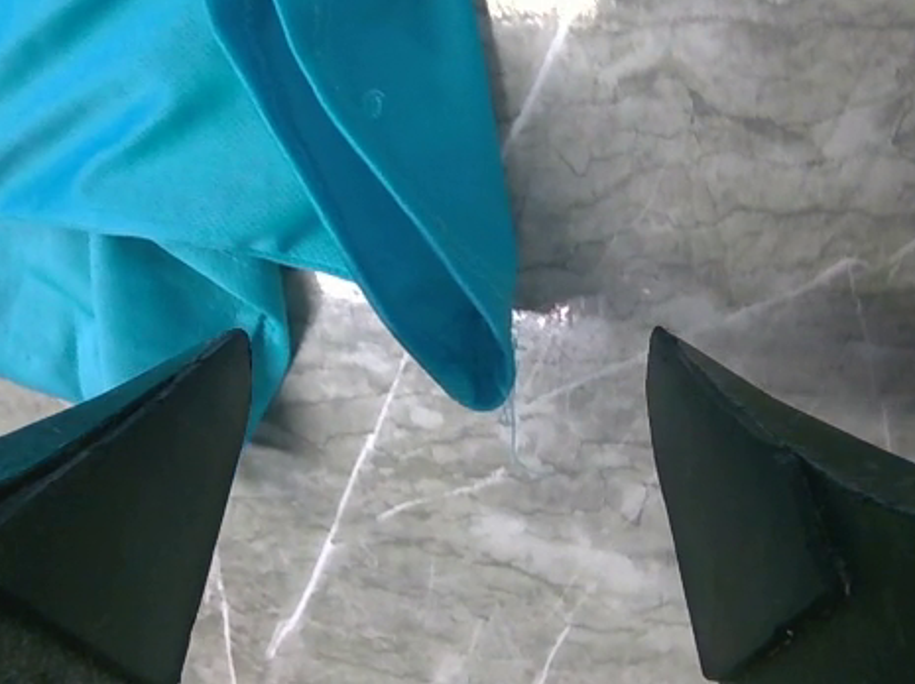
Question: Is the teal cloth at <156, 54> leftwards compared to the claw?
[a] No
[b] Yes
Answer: [b] Yes

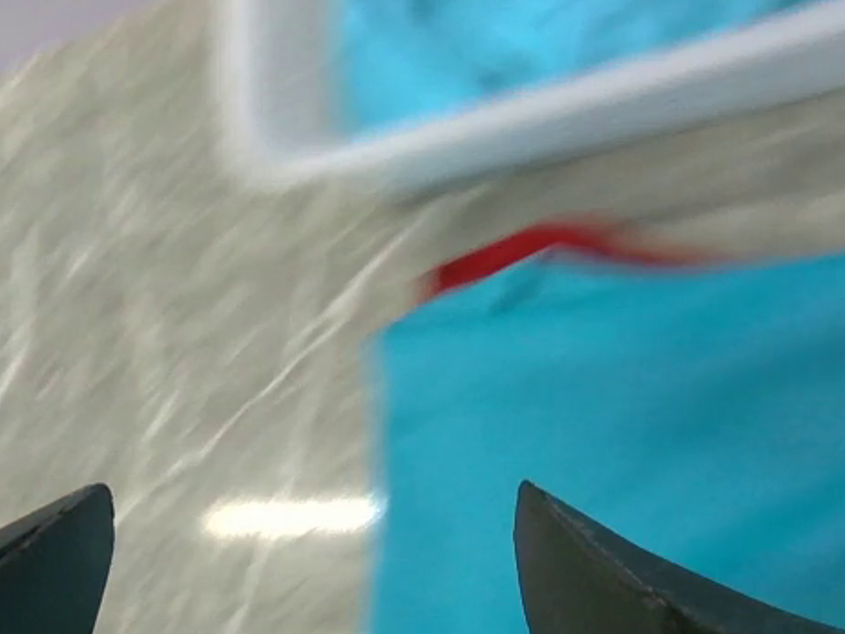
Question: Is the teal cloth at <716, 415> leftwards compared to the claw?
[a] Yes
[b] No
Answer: [b] No

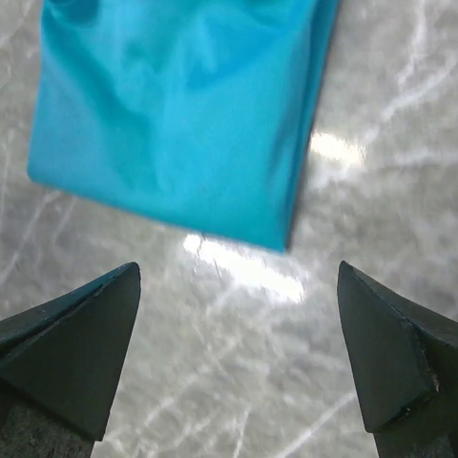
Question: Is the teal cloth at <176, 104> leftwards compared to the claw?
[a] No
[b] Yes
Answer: [b] Yes

